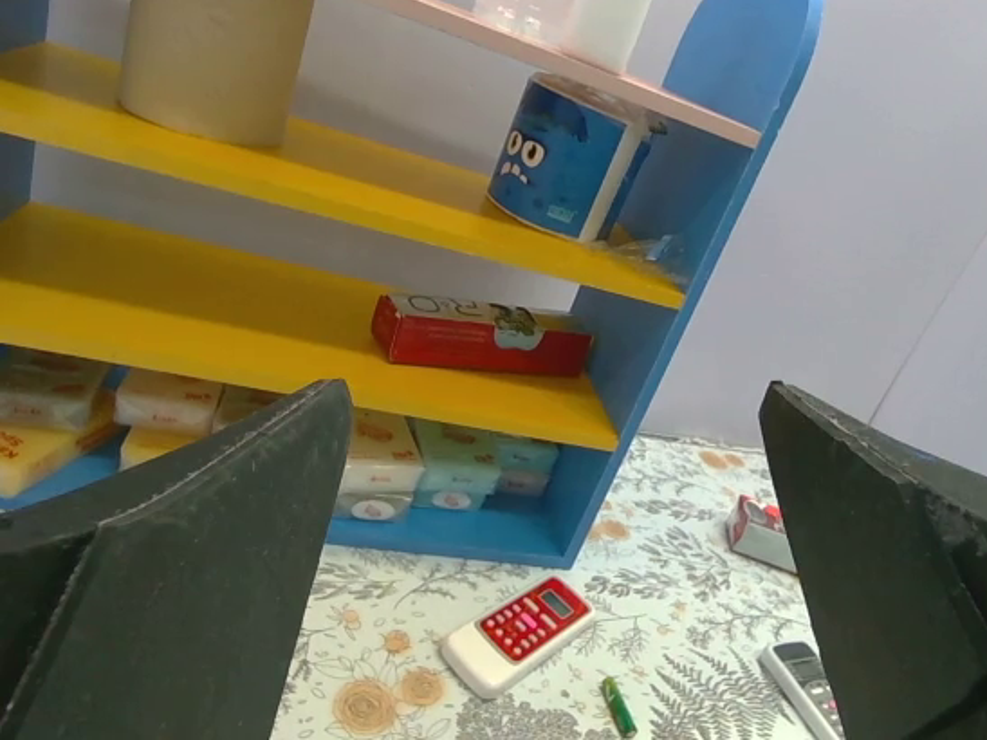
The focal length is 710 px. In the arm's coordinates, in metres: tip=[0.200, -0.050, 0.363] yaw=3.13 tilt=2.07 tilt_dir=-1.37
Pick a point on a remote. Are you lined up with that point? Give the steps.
Remote: pixel (511, 639)
Where the gripper would land if lowered straight down: below the picture
Gap right in the picture: about 0.083 m
Gap up in the picture: about 0.272 m
Picture right, in the arm's axes = (cos(yaw), sin(yaw)) = (cos(3.13), sin(3.13)) = (-1.000, 0.012)
Picture up, in the arm's axes = (-sin(yaw), cos(yaw)) = (-0.012, -1.000)
Move = gap right * picture right + gap up * picture up = 0.083 * (-1.000, 0.012) + 0.272 * (-0.012, -1.000) = (-0.086, -0.271) m
New position = tip + move = (0.200, -0.050) + (-0.086, -0.271) = (0.114, -0.321) m
Length of the move = sqrt((-0.086)^2 + (-0.271)^2) = 0.284 m
Lined up (within 0.02 m)? 0.284 >= 0.02, so no
